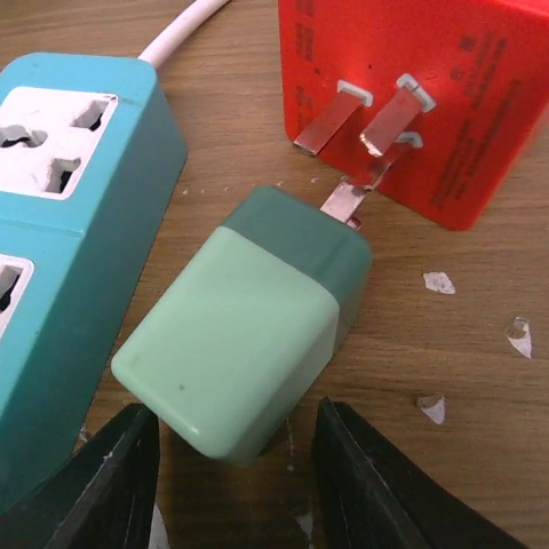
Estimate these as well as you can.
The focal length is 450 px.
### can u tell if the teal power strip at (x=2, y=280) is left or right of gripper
Confirmed: left.

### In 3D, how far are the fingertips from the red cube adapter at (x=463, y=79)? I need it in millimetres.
The fingertips are 82 mm from the red cube adapter at (x=463, y=79).

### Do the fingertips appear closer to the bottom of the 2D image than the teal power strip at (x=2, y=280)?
Yes.

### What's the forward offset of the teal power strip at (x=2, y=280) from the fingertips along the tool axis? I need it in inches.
Something like 0.5 in.

